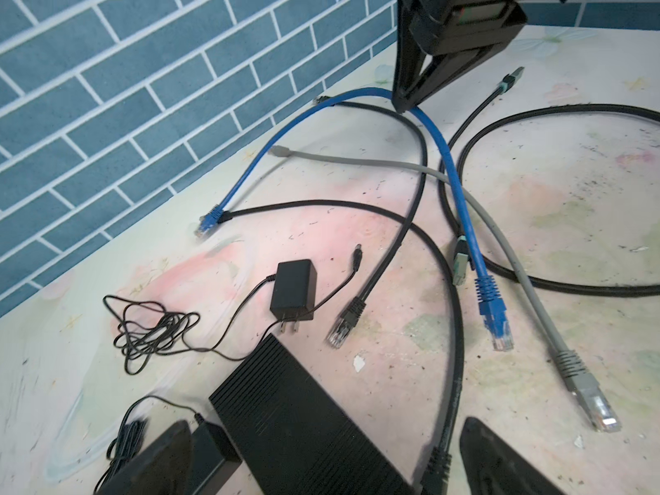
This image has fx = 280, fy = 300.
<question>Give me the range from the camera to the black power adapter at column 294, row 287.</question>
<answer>250 millimetres</answer>
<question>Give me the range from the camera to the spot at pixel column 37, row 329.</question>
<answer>352 millimetres</answer>
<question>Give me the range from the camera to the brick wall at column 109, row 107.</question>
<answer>392 millimetres</answer>
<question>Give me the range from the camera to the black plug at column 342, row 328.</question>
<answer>230 millimetres</answer>
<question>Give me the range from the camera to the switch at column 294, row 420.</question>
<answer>180 millimetres</answer>
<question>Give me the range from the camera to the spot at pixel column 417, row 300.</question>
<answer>241 millimetres</answer>
